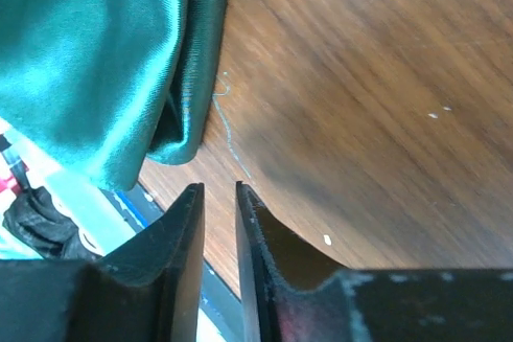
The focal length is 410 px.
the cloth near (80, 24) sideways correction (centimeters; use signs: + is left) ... 4.7
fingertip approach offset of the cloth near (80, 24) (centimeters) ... 3.8
